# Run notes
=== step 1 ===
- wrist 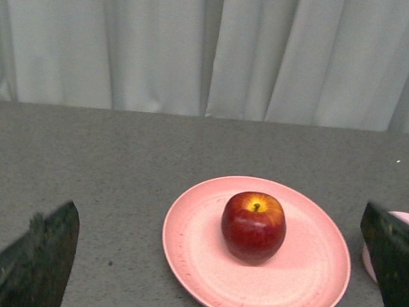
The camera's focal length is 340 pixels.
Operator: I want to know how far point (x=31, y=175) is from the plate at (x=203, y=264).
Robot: approx. 314mm
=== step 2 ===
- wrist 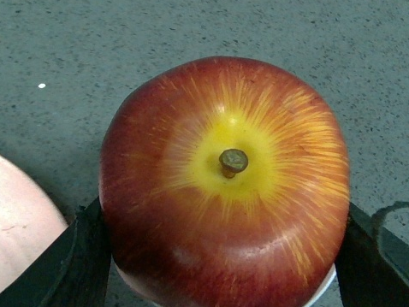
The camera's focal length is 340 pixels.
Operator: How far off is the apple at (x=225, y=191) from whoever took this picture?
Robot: approx. 81mm
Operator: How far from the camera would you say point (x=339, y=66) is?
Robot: approx. 265mm
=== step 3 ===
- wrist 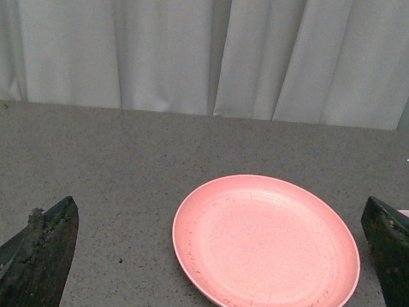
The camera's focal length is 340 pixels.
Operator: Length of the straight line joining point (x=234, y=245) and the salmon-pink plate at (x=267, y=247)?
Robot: approx. 43mm
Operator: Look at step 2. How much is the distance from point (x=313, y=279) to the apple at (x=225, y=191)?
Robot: approx. 29mm
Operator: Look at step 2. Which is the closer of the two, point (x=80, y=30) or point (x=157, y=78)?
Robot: point (x=157, y=78)
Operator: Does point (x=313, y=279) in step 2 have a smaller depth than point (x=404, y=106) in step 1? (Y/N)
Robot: Y
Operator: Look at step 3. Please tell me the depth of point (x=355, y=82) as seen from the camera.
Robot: approx. 691mm
